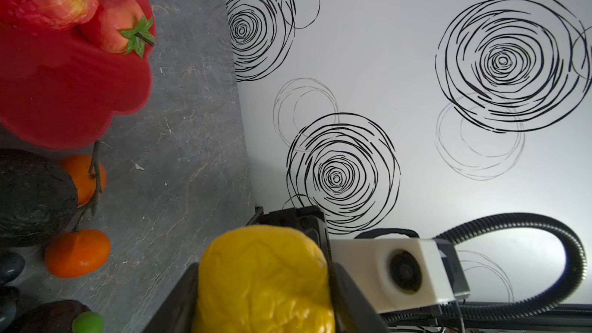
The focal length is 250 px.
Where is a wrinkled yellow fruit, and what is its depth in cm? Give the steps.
Position in the image: (265, 308)
Endpoints: (198, 288), (329, 288)
Apparent span = 329 - 198 = 131 px
Real span ≈ 4.1 cm
Depth = focal length × real span / apparent span = 250 × 4.1 / 131 = 7.8 cm
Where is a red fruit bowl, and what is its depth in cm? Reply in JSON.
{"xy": [54, 87], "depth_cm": 22.1}
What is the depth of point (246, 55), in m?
0.779
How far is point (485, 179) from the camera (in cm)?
63.2
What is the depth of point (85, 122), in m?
0.213
